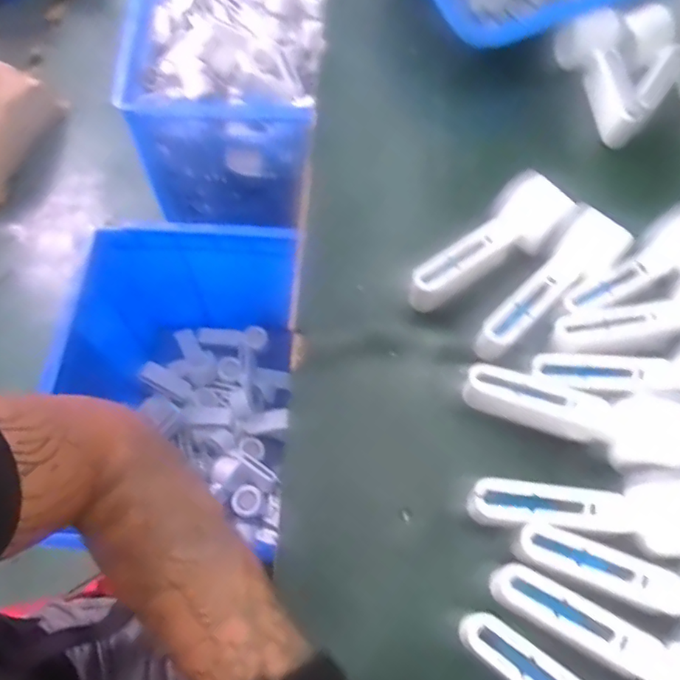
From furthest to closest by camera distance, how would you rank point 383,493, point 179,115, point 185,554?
point 179,115, point 383,493, point 185,554

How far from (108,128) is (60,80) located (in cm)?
17.0

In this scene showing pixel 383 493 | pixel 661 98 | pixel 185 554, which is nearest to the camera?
pixel 185 554

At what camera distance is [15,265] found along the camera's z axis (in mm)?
1187

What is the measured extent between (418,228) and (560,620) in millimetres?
364

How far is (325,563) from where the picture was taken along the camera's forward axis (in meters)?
0.390

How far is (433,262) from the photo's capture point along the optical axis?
1.427 ft

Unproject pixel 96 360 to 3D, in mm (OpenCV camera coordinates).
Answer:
(-489, 41, 1064)

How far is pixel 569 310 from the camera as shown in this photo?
1.365 ft

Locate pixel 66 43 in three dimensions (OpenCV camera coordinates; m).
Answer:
(-0.744, -0.808, 1.444)

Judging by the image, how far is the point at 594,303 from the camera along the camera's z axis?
1.379ft

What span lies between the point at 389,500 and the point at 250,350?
0.744m

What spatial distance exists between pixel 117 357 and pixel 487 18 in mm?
891

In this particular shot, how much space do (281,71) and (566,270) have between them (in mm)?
865

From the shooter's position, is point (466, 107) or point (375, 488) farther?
point (466, 107)

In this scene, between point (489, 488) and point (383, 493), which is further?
point (383, 493)

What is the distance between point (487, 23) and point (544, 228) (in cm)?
25.9

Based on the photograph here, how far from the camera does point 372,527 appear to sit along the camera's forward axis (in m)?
0.395

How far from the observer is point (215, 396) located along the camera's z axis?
1082mm

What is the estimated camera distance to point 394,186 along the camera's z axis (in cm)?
53.6

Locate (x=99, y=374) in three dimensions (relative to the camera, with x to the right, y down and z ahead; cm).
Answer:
(-49.0, 7.0, 108.4)

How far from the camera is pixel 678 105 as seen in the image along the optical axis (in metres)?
0.538

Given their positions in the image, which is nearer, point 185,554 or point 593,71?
point 185,554
